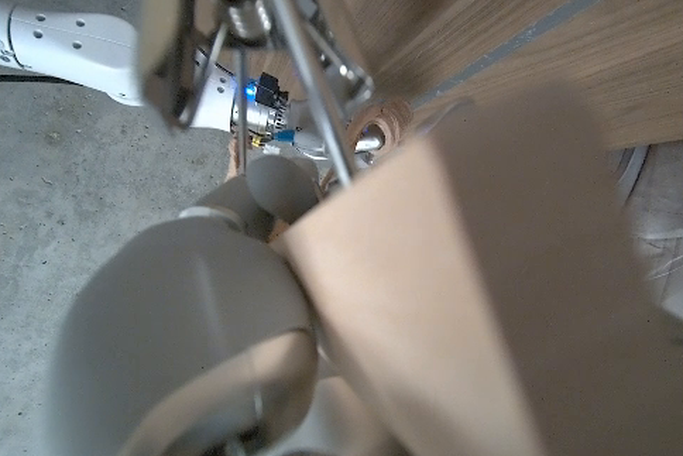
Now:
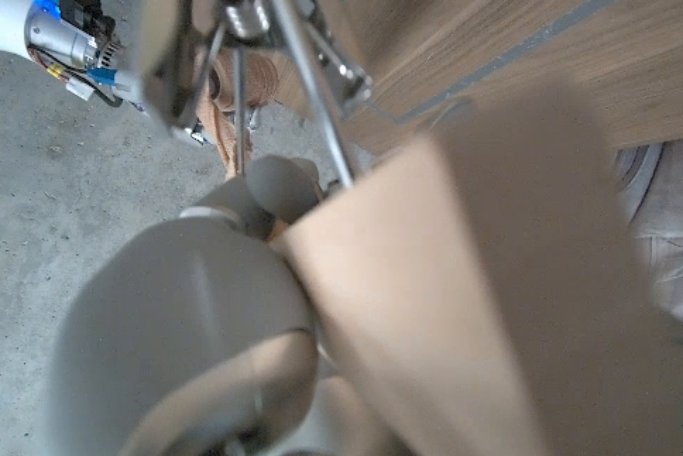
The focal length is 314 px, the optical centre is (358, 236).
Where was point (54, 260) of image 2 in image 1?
[50, 244]
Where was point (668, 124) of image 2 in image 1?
[651, 127]
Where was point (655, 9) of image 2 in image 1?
[632, 12]
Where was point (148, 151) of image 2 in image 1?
[145, 140]
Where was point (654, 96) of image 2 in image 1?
[636, 99]
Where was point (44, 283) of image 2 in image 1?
[40, 266]
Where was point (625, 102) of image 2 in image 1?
[609, 104]
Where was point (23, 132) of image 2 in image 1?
[22, 117]
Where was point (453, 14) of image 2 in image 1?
[440, 12]
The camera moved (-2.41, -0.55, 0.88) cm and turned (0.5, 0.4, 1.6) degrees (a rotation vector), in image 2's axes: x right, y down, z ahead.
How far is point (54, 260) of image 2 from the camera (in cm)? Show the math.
Match in image 1: (50, 244)
Lens distortion: small
With the camera's turn undone = (50, 244) rotated by (-0.5, -0.4, -1.6) degrees = (46, 255)
Parallax in x = 46 − 54 = -8 px, too small to triangulate
Estimated depth ≈ 63.4 cm
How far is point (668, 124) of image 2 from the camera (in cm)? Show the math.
Match in image 1: (651, 127)
Lens distortion: small, but non-square pixels can throw off triangulation
Estimated depth ≈ 42.3 cm
